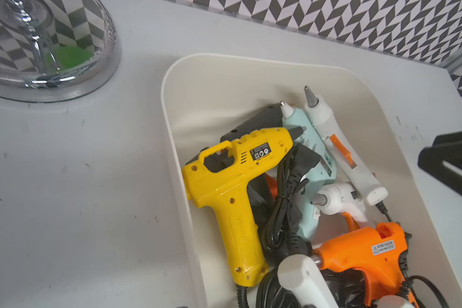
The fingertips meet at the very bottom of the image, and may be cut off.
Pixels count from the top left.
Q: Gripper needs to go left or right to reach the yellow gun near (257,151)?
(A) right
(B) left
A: (A) right
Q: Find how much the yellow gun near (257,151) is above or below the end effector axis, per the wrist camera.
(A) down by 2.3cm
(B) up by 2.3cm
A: (B) up by 2.3cm
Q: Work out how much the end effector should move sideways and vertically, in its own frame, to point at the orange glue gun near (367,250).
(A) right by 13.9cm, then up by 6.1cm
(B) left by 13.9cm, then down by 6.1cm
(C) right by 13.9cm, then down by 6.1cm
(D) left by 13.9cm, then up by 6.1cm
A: (C) right by 13.9cm, then down by 6.1cm
